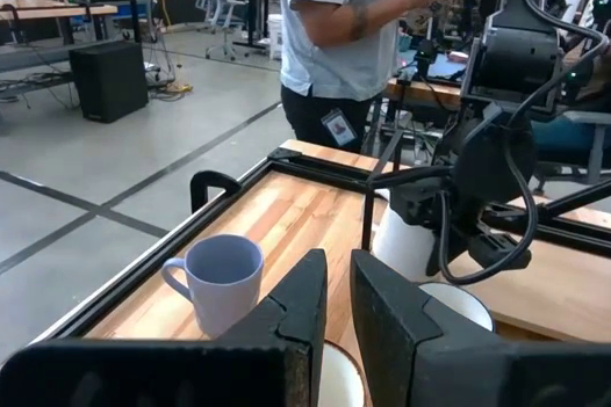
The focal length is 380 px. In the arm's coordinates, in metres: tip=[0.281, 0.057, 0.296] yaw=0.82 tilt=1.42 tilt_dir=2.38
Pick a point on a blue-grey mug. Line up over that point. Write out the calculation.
Blue-grey mug: pixel (221, 263)
Spot straight below the gripper: below the picture
Error right in the picture ≈ -0.101 m
Error up in the picture ≈ 0.284 m
Picture right, in the arm's axes = (cos(yaw), sin(yaw)) = (cos(0.82), sin(0.82)) = (0.682, 0.731)
Picture up, in the arm's axes = (-sin(yaw), cos(yaw)) = (-0.731, 0.682)
Move = error right × picture right + error up × picture up = -0.101 × (0.682, 0.731) + 0.284 × (-0.731, 0.682) = (-0.276, 0.120) m
New position = tip + move = (0.281, 0.057) + (-0.276, 0.120) = (0.005, 0.177) m
Length of the move = √((-0.276)² + 0.120²) = 0.301 m
Lined up before the move (within 0.02 m)? 0.301 ≥ 0.02, so no
